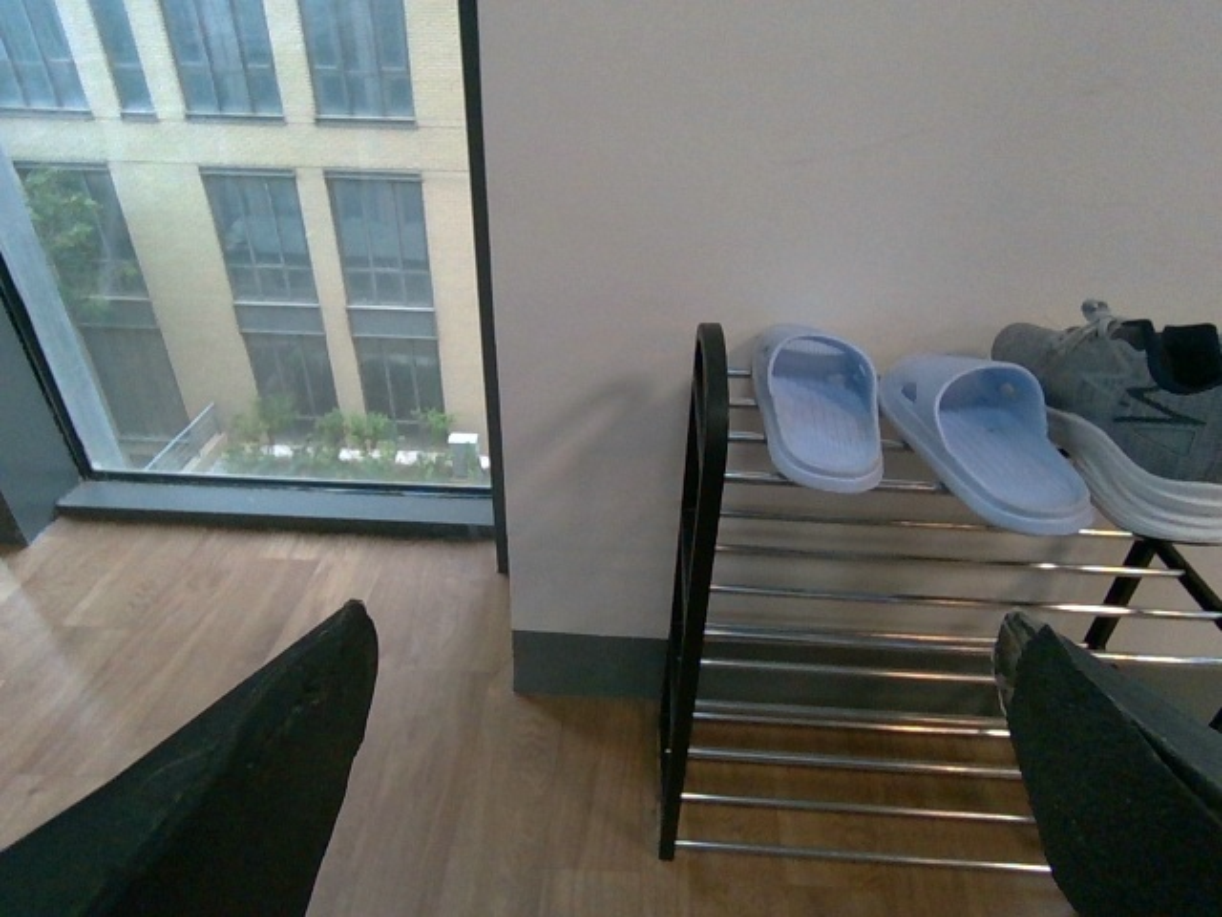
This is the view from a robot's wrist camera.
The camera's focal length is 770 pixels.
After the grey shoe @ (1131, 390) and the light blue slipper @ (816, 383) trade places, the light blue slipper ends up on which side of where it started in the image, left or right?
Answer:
right
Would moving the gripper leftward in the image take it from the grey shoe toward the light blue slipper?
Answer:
yes
